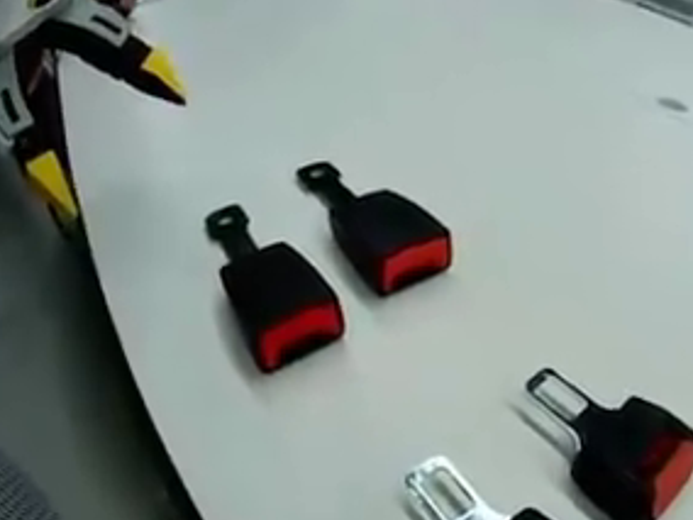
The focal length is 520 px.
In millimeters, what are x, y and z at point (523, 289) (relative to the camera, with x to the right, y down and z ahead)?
(109, 16, 308)

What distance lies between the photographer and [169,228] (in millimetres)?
392

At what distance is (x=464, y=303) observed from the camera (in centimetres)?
30.1

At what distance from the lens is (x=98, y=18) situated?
306 mm

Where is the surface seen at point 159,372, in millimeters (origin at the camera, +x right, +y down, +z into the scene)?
(-109, 58, 279)

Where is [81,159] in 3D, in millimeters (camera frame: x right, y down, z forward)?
(-300, -126, 524)

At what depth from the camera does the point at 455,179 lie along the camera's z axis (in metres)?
0.42

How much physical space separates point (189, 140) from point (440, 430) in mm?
410

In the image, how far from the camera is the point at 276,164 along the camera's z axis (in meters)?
0.45

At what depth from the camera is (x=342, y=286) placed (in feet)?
1.05

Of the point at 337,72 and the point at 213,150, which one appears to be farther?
the point at 337,72

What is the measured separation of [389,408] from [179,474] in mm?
112

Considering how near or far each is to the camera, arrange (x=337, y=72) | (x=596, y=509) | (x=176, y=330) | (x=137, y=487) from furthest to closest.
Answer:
(x=337, y=72) → (x=176, y=330) → (x=137, y=487) → (x=596, y=509)

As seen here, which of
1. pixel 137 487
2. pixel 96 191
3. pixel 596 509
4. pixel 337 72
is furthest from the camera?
pixel 337 72

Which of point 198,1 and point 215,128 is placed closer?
point 215,128

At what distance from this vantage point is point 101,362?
29.6cm

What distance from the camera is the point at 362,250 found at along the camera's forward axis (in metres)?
0.31

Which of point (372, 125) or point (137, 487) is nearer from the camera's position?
point (137, 487)

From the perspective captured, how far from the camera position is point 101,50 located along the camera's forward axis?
0.32 meters

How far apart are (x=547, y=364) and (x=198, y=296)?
21.7cm

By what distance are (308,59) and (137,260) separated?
1.357 ft

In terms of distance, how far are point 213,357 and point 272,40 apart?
0.63 meters

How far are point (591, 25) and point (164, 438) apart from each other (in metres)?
0.94
